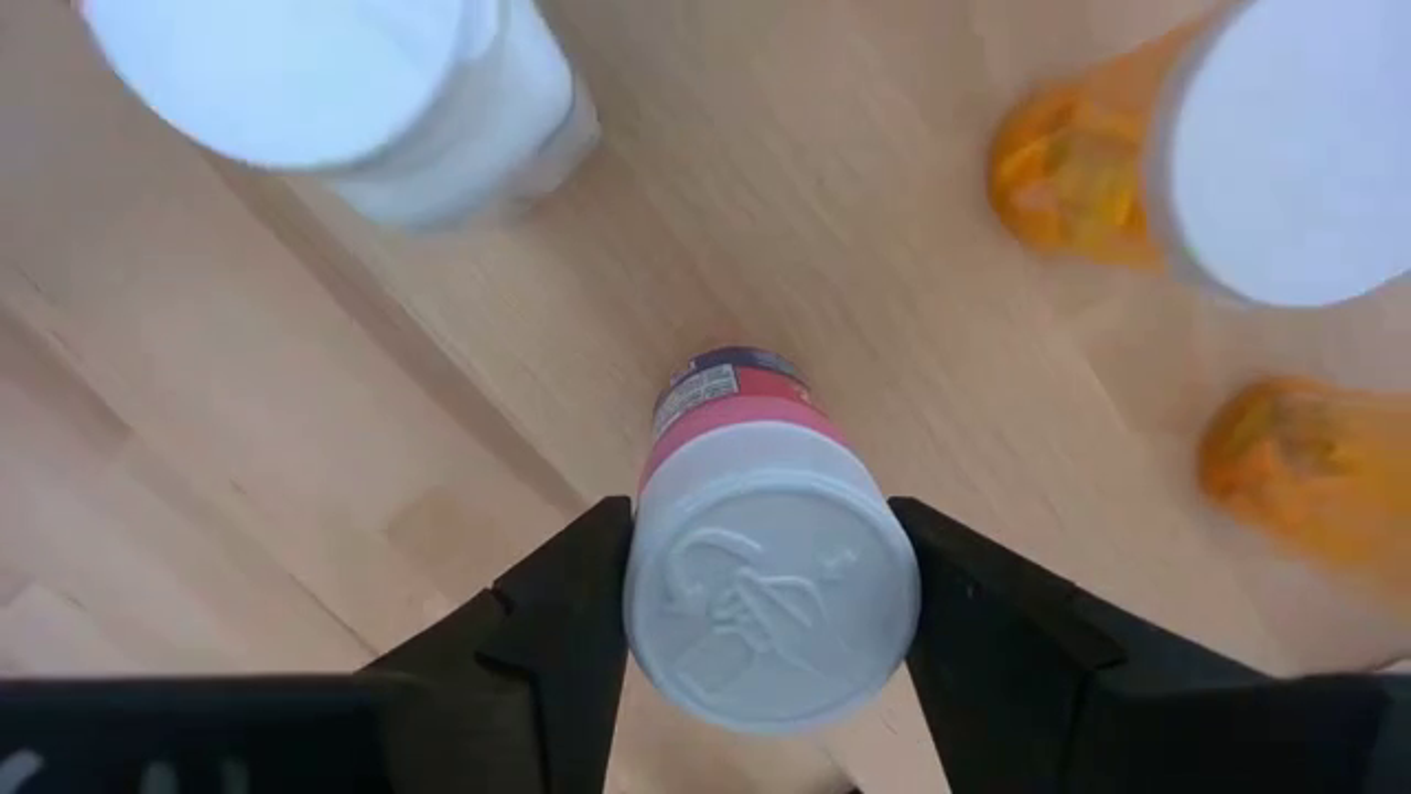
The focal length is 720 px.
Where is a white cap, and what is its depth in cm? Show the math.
Pixel: (768, 594)
Opposite edges: (771, 424), (771, 733)
Apparent size = 733 - 424 = 309 px
Real size ≈ 4.0 cm
Distance = focal length * real size / apparent size = 720 * 4.0 / 309 = 9.3 cm
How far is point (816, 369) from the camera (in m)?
0.178
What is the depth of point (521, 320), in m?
0.171
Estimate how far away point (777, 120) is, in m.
0.163
